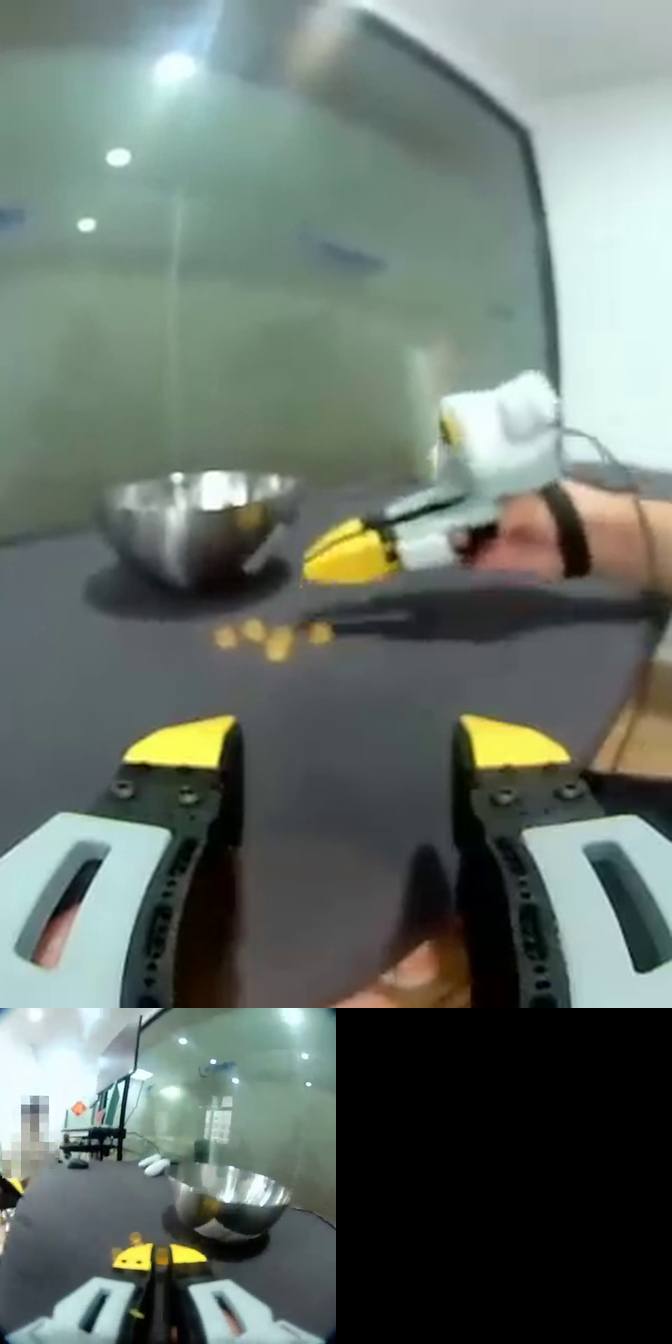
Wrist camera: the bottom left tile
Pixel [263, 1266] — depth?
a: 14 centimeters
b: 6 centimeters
a

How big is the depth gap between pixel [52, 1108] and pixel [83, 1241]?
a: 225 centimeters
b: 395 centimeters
a

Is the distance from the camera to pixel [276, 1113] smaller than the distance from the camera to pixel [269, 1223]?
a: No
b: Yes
a

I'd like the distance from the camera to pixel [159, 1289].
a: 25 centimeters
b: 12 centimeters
b

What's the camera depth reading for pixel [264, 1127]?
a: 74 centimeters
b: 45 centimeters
b

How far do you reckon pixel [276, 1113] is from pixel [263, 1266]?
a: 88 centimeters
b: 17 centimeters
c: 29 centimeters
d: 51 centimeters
d

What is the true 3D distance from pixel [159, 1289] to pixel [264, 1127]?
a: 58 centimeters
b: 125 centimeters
a

